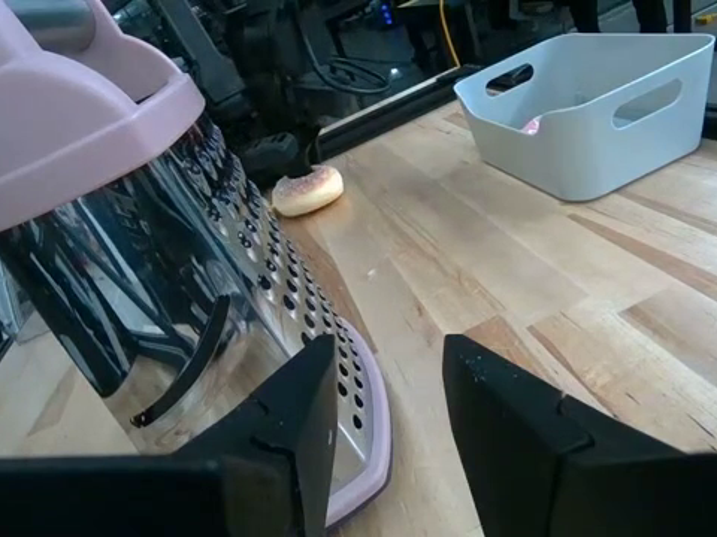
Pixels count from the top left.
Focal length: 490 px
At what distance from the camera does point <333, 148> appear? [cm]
Approximately 75.1 centimetres
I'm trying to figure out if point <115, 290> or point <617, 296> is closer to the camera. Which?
Point <115, 290>
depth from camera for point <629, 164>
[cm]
Approximately 38.1 centimetres
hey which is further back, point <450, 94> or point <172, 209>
Point <450, 94>
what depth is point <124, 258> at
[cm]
Approximately 17.1 centimetres
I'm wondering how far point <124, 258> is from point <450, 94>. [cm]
Approximately 69.3 centimetres
